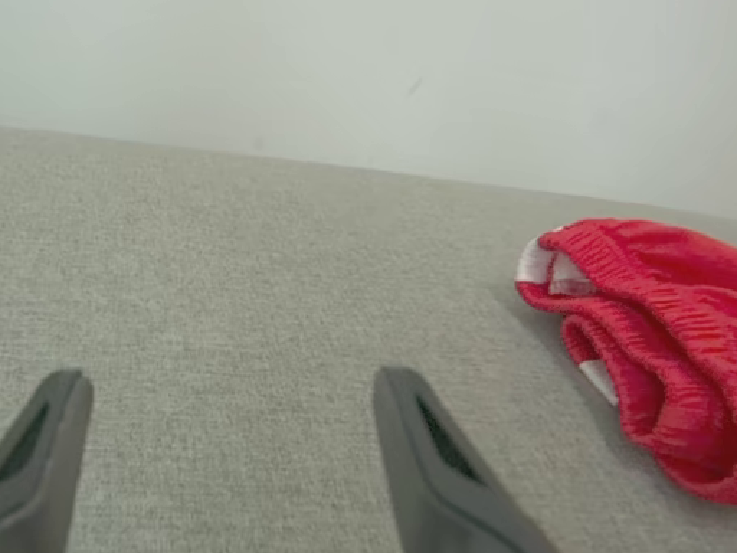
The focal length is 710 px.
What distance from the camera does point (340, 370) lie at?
0.734 feet

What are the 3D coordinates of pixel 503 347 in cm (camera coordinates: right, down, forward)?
(4.4, 2.4, 25.9)

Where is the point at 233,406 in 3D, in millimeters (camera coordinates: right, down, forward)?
(-38, 37, 197)

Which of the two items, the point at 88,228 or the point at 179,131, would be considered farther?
the point at 179,131

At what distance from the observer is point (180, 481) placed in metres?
0.17

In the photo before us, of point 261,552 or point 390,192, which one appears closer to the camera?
point 261,552

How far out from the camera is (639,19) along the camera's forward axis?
2.018 ft

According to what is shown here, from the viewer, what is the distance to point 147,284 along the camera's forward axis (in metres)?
0.23

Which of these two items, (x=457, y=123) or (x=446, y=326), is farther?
(x=457, y=123)

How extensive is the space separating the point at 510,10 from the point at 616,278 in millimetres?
389

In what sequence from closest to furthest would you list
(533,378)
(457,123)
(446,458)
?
1. (446,458)
2. (533,378)
3. (457,123)

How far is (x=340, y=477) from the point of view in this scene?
0.19 meters

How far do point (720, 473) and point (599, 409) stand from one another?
0.04 m

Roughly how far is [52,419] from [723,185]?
2.496 feet

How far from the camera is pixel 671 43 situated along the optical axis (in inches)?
25.08

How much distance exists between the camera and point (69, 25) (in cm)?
47.3

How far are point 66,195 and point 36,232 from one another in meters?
0.04

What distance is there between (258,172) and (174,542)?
21.5 centimetres

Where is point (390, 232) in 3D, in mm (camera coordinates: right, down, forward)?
(8, -19, 314)

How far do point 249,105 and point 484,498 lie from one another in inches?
19.94

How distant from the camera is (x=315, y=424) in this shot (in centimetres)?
20.2

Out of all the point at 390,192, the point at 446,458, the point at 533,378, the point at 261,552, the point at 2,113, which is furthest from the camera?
the point at 2,113

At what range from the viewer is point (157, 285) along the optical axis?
0.23m
